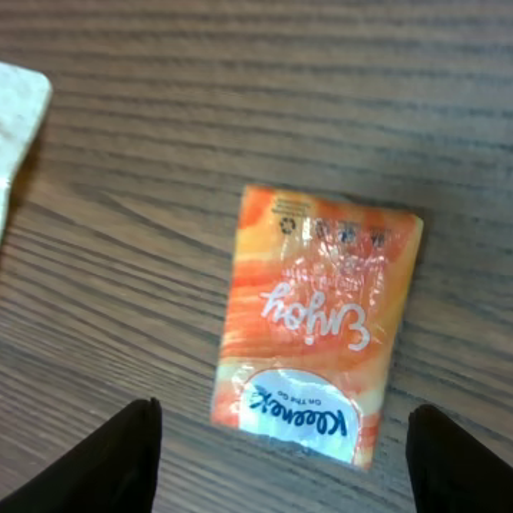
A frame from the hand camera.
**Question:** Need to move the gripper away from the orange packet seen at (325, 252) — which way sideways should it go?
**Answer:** left

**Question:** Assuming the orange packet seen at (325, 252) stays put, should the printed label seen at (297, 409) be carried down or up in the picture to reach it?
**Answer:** up

